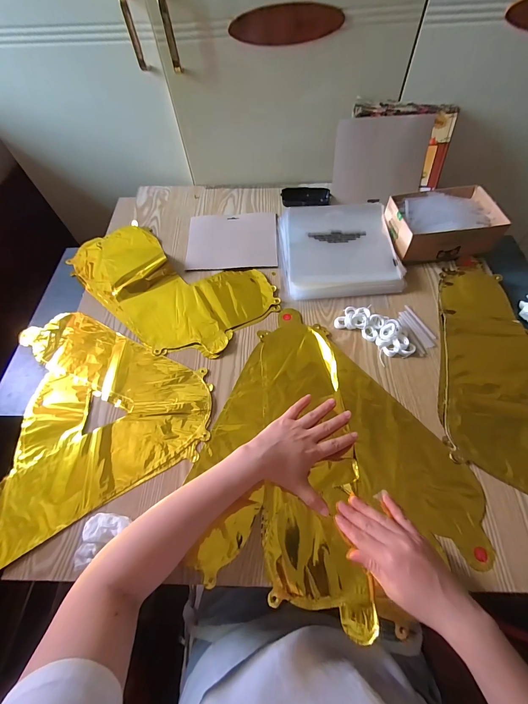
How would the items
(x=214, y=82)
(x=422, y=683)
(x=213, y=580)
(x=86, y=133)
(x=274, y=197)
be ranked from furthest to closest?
(x=86, y=133), (x=274, y=197), (x=214, y=82), (x=422, y=683), (x=213, y=580)

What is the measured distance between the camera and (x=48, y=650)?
24.9 cm

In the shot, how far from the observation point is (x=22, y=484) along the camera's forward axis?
0.42 metres

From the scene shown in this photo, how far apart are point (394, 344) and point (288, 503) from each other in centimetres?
30.1

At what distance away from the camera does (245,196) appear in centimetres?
73.6

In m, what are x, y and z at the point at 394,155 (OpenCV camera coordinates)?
(0.286, -0.430, 0.645)

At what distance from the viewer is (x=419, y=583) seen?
30.2cm

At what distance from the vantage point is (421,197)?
0.59m

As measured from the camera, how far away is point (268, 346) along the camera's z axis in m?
0.51

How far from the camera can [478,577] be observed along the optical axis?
34.6cm

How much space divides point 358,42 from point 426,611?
2.816ft

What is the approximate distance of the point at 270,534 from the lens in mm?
377

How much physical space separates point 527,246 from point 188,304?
1.35m

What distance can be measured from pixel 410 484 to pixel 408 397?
130mm

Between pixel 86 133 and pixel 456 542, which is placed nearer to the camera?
pixel 456 542

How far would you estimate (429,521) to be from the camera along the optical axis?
1.228 feet

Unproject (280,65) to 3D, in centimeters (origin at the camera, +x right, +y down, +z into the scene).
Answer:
(3.3, -55.9, 57.5)

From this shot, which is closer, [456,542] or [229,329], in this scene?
[456,542]

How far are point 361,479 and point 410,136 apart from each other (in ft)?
2.26

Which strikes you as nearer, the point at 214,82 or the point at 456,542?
the point at 456,542

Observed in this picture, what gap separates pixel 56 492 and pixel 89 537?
0.335ft

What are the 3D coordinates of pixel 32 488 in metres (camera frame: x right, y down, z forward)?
(-0.330, 0.195, 0.421)

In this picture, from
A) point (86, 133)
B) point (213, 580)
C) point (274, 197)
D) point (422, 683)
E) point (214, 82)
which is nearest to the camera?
point (213, 580)
